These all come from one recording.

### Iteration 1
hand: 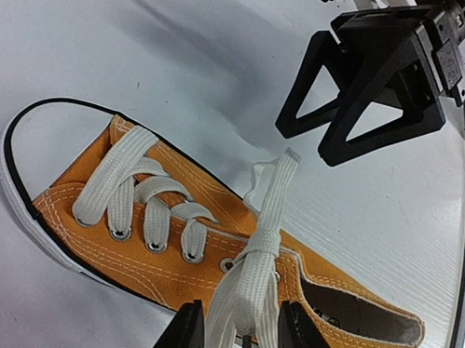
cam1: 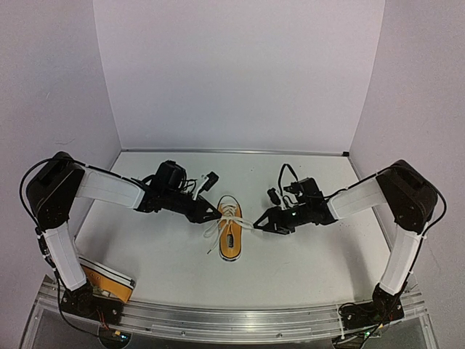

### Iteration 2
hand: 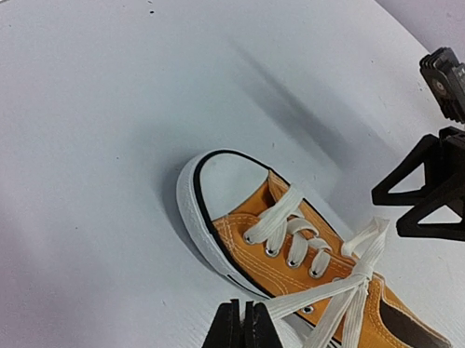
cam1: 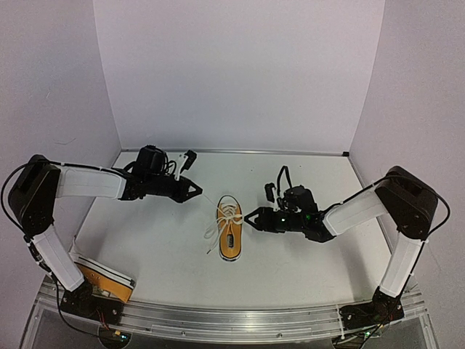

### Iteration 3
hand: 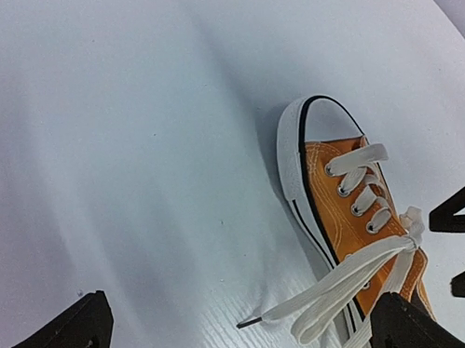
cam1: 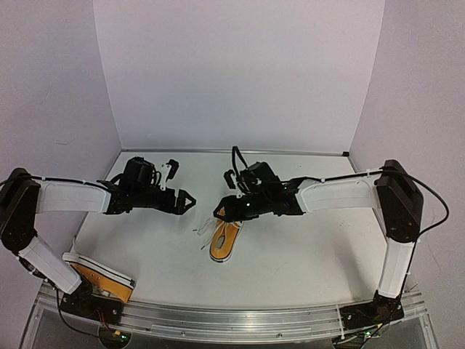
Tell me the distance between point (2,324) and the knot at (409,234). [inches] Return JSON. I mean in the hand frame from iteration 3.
{"answer_in": 10.8}
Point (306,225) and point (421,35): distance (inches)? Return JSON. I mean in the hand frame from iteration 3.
{"answer_in": 16.7}
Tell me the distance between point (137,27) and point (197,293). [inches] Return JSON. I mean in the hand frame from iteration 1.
{"answer_in": 8.2}
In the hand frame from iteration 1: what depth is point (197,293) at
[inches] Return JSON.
{"answer_in": 5.3}
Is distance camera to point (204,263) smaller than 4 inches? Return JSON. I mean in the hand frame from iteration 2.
{"answer": false}
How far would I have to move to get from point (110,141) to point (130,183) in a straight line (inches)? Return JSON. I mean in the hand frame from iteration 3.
{"answer_in": 1.4}
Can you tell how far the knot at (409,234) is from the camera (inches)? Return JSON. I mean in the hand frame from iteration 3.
{"answer_in": 7.4}
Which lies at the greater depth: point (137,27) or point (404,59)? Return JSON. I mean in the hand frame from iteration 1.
{"answer": "point (137,27)"}
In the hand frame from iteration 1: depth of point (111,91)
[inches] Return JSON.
{"answer_in": 8.0}
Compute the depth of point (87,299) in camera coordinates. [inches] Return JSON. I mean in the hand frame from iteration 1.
{"answer_in": 5.9}
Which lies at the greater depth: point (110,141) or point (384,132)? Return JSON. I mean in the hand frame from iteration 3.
{"answer": "point (384,132)"}
